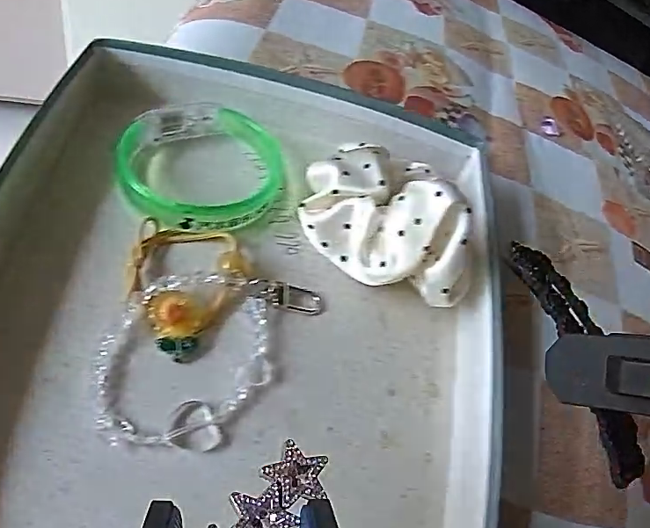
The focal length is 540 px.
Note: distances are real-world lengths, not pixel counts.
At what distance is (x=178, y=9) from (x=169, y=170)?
0.48m

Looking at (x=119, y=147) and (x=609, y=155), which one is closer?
(x=119, y=147)

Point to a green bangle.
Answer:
[199,171]

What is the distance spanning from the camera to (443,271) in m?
0.21

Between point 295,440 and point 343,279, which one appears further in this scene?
point 343,279

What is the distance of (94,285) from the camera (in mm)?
205

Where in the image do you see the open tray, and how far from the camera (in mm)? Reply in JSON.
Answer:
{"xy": [25, 436], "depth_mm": 165}

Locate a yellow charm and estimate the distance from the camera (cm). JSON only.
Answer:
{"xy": [178, 312], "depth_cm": 19.7}

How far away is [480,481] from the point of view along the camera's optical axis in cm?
18.2

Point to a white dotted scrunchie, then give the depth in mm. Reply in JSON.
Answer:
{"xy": [389, 224], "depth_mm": 220}

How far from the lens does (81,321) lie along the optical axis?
0.640ft

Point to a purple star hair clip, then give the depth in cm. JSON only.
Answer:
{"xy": [266, 509], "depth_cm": 11.5}

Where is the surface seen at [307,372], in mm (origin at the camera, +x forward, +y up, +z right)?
(210, -43, -7)

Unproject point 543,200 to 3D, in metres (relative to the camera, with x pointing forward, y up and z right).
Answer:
(0.326, 0.045, 0.138)

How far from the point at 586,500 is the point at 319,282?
16.2cm

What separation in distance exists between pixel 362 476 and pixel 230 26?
296mm

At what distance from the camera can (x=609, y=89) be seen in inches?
18.50

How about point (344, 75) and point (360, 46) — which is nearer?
point (344, 75)

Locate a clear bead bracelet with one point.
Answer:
(182,381)

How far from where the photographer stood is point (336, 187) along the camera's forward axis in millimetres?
228

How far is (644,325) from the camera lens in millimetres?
293

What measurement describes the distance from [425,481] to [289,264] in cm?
10.8

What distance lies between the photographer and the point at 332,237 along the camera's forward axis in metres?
0.23
